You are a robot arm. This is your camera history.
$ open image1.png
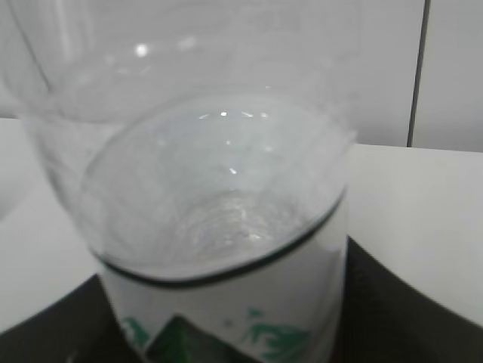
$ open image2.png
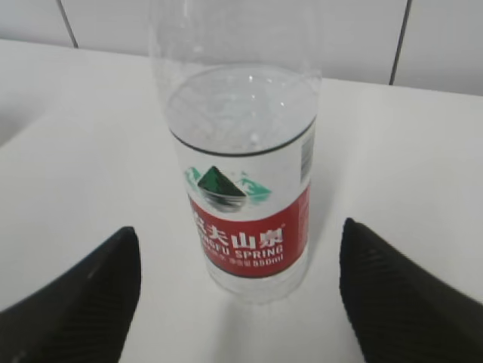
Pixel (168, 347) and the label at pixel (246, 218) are 10.2 cm apart.
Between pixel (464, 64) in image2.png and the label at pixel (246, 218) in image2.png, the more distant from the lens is pixel (464, 64) in image2.png.
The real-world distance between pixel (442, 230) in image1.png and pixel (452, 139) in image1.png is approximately 11.3 cm.
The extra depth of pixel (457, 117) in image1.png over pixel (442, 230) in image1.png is 6.1 cm.
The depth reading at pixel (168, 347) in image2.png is 21.1 cm.
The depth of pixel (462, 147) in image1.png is 33.0 cm.
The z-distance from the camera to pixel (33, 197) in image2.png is 30.8 cm.
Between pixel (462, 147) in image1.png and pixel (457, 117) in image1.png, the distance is 3.2 cm.
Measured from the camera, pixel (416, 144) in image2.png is 31.5 cm away.
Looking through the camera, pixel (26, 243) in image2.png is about 27.4 cm away.
